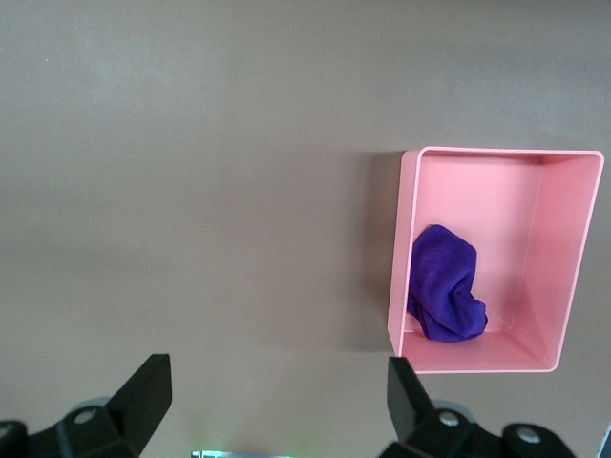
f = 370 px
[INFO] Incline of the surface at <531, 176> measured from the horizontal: 0°
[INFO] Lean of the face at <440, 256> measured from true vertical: 63°
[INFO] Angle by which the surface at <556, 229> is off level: 86°
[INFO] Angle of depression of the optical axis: 75°
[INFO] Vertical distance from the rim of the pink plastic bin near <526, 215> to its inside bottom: 3.7 inches
